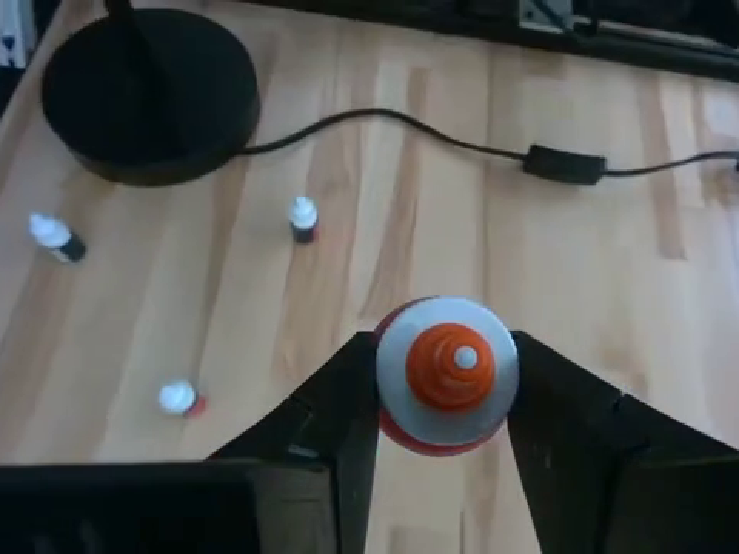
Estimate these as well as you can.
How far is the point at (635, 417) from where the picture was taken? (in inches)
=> It's 2.7 in away.
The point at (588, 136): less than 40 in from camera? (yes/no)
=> Yes.
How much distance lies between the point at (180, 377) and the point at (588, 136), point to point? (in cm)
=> Around 37.5 cm, point to point.
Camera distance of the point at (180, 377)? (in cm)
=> About 32.7 cm from the camera.
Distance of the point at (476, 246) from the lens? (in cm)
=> Its depth is about 37.6 cm.
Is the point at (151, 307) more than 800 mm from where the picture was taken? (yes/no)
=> No.
